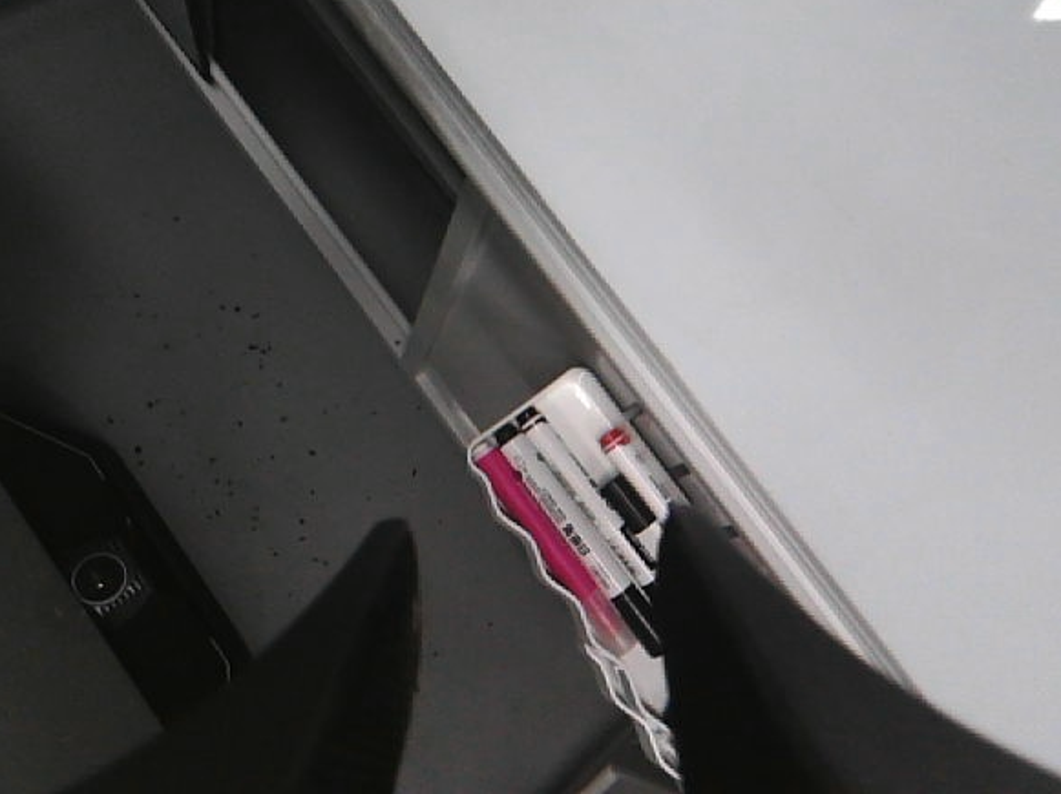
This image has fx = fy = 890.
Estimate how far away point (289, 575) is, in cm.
108.7
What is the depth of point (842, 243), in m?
0.300
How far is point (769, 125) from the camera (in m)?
0.301
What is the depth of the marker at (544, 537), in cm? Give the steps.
Physical size ≈ 13.3 cm
Edge pixels: (478, 446), (626, 650)
Apparent size = √((626 − 478)² + (650 − 446)²) = 252 px
Depth = focal length × physical size ÷ apparent size = 890 × 13.3 ÷ 252 = 47.0 cm
